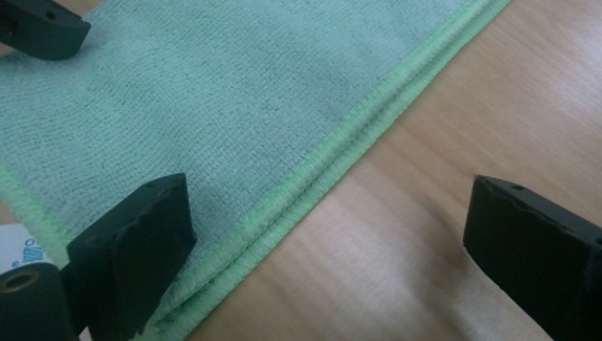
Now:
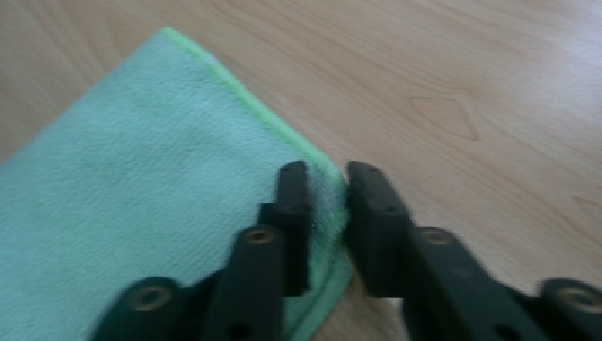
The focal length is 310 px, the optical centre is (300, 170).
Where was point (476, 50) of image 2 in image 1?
out of view
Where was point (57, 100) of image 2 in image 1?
out of view
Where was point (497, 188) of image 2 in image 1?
out of view
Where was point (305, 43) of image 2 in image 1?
out of view
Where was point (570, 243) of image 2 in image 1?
out of view
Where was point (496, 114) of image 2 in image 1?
out of view
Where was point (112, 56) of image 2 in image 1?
out of view
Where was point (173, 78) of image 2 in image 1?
out of view
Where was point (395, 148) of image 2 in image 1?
out of view
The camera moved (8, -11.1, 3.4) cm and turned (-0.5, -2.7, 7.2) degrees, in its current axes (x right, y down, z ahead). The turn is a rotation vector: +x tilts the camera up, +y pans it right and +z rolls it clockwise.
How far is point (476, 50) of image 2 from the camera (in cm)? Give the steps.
In image 1: out of view, so can't triangulate
Estimated depth ≈ 13.8 cm
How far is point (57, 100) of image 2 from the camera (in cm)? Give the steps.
In image 1: out of view, so can't triangulate
Estimated depth ≈ 14.1 cm
